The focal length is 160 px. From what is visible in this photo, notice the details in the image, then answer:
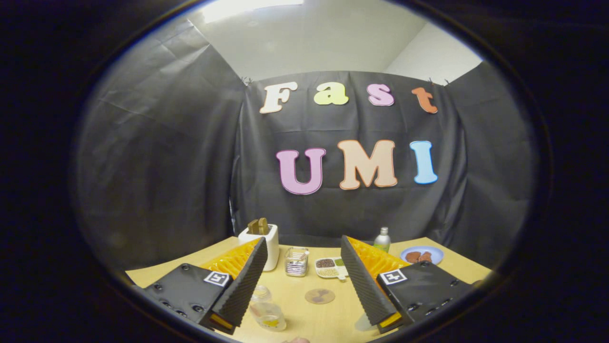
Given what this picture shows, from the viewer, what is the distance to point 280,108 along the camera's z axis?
3.135 ft

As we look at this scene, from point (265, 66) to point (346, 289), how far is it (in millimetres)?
1758

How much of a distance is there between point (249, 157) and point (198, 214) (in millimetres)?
521

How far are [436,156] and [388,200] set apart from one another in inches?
18.85

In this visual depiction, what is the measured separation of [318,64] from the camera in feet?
3.333

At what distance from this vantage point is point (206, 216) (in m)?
0.688

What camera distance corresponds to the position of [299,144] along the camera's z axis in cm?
92.4

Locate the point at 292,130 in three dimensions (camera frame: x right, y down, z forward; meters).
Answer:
(-0.112, -0.342, 0.937)

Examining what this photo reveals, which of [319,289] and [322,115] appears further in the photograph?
[322,115]

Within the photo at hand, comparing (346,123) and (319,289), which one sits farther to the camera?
(346,123)

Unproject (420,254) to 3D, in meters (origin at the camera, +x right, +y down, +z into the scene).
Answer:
(0.474, 0.377, 0.461)

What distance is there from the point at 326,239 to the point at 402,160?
27.75 inches

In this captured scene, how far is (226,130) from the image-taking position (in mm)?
851

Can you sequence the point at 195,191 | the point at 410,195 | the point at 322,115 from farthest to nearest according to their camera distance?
1. the point at 322,115
2. the point at 410,195
3. the point at 195,191

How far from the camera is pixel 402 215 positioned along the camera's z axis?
0.778 m

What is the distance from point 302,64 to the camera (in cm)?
102.3

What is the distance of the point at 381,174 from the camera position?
0.826 meters

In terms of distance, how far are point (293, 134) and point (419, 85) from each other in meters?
1.141

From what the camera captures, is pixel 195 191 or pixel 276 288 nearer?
pixel 276 288

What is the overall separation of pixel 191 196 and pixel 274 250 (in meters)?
0.506

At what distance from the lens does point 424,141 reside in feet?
2.574

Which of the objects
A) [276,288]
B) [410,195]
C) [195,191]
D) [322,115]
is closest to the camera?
[276,288]

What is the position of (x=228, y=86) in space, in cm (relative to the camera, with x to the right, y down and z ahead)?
(-56.4, -72.0, 78.5)
